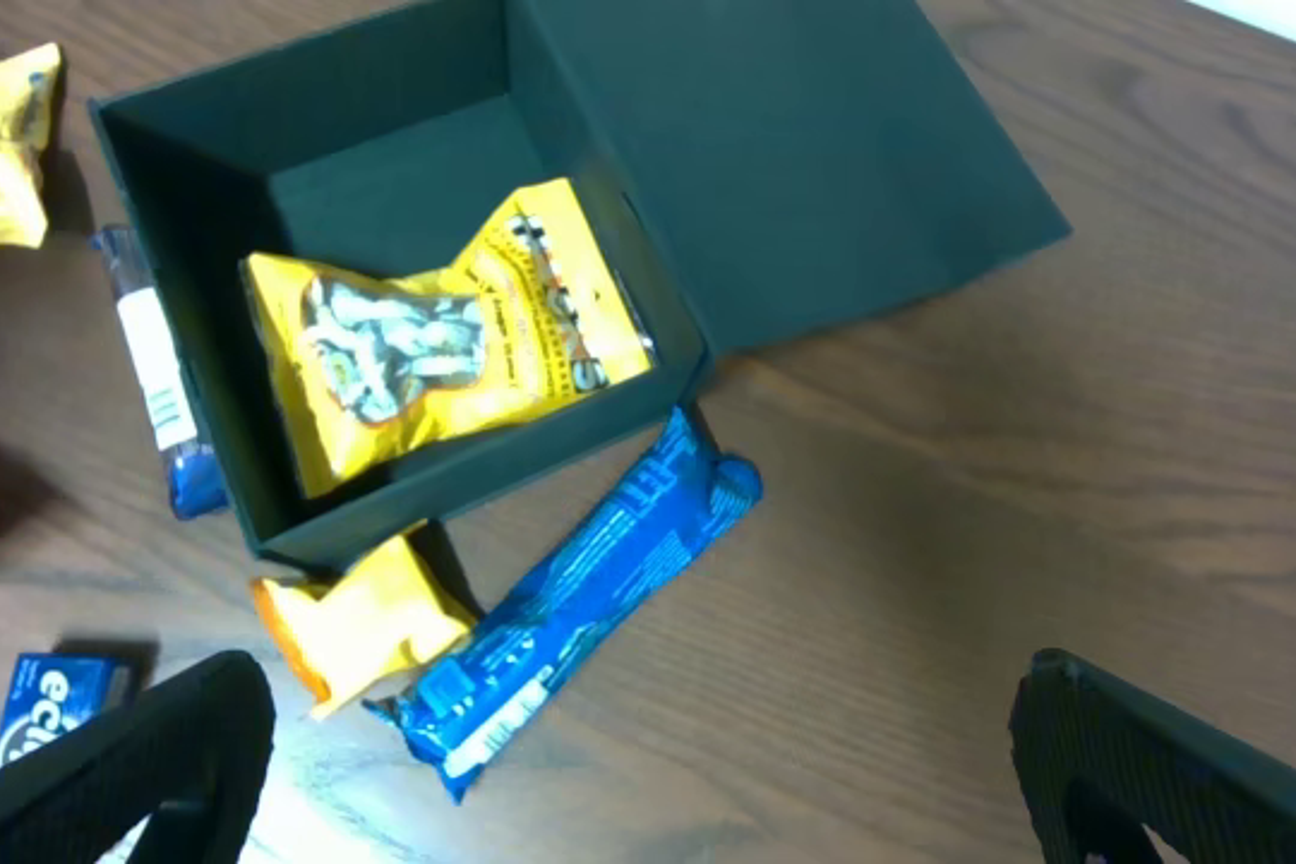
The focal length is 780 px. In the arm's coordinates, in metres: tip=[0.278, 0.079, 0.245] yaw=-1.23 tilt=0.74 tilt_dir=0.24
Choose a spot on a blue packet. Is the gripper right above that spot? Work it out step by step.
Blue packet: pixel (690, 490)
Going straight down, the gripper lands at: (581, 685)
Gap right in the image ≈ 0.041 m
Gap up in the image ≈ 0.077 m
Image right, in the arm's axes = (cos(yaw), sin(yaw)) = (cos(-1.23), sin(-1.23)) = (0.334, -0.942)
Image up, in the arm's axes = (-sin(yaw), cos(yaw)) = (0.942, 0.334)
Move = gap right × image right + gap up × image up = 0.041 × (0.334, -0.942) + 0.077 × (0.942, 0.334) = (0.086, -0.013) m
New position = tip + move = (0.278, 0.079) + (0.086, -0.013) = (0.364, 0.066) m
Distance to move = √(0.086² + (-0.013)²) = 0.087 m
Lined up (within 0.02 m)? 0.087 ≥ 0.02, so no
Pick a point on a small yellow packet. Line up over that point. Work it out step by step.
Small yellow packet: pixel (368, 627)
Going straight down, the gripper lands at: (581, 685)
Gap right in the image ≈ -0.085 m
Gap up in the image ≈ 0.022 m
Image right, in the arm's axes = (cos(yaw), sin(yaw)) = (cos(-1.23), sin(-1.23)) = (0.334, -0.942)
Image up, in the arm's axes = (-sin(yaw), cos(yaw)) = (0.942, 0.334)
Move = gap right × image right + gap up × image up = -0.085 × (0.334, -0.942) + 0.022 × (0.942, 0.334) = (-0.008, 0.087) m
New position = tip + move = (0.278, 0.079) + (-0.008, 0.087) = (0.270, 0.166) m
Distance to move = √((-0.008)² + 0.087²) = 0.087 m
Lined up already (within 0.02 m)? 0.087 ≥ 0.02, so no
